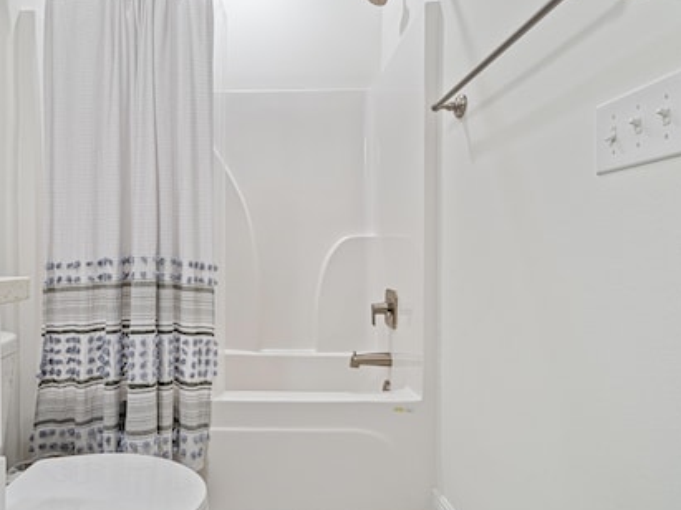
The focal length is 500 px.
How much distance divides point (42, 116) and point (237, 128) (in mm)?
1166

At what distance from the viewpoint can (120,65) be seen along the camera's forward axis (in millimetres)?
1522

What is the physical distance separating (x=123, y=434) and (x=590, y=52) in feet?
5.16

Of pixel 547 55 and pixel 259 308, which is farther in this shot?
pixel 259 308

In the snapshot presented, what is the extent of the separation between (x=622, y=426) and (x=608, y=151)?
1.46 ft

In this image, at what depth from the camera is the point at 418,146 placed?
1841mm

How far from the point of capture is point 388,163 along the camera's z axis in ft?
7.51

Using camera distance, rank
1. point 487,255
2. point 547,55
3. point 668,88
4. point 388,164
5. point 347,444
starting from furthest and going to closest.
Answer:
point 388,164
point 347,444
point 487,255
point 547,55
point 668,88

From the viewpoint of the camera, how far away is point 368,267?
261 centimetres

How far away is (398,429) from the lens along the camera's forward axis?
174 centimetres

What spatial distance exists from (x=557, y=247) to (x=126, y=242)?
123 centimetres

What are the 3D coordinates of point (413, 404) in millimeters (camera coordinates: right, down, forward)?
(233, 506, 1745)

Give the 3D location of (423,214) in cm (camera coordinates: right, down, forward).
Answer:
(27, -14, 178)

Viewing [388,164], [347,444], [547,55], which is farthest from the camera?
[388,164]

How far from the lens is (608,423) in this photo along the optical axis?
90 centimetres

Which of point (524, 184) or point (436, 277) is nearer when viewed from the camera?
point (524, 184)

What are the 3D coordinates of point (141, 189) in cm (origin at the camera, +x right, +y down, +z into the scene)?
(-64, -21, 152)

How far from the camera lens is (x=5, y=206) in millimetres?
1456

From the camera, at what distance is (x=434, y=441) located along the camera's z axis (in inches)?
68.8

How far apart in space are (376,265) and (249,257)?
65 cm

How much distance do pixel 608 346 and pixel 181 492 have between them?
0.89 meters

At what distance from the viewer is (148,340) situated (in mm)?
1512

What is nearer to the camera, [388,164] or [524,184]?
[524,184]
